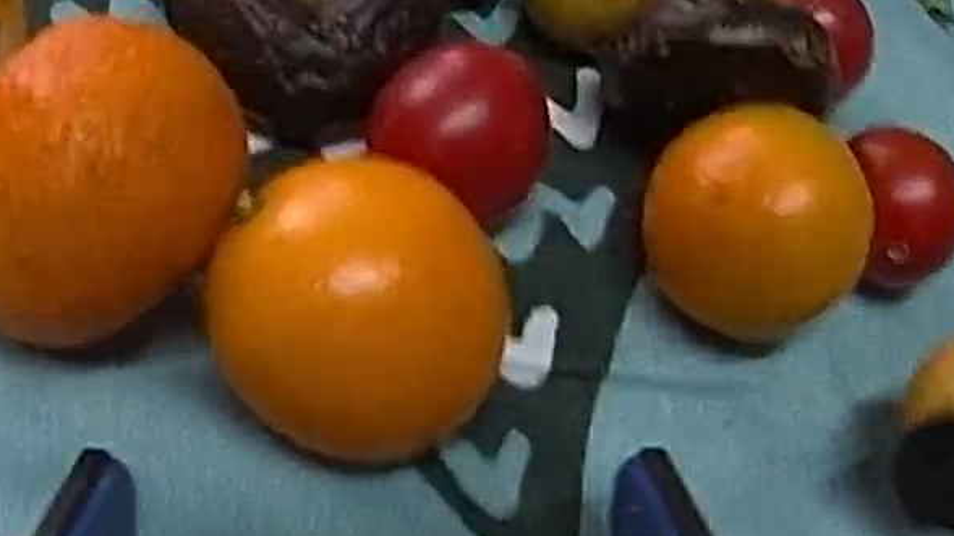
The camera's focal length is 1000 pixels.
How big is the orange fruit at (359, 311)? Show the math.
True size: about 3.8 cm
Endpoints: (244, 213), (476, 410)
Size in the image = sqrt((476 - 244)^2 + (410 - 213)^2) = 304 px
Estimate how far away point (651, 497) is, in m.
0.106
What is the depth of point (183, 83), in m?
0.121
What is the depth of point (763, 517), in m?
0.138
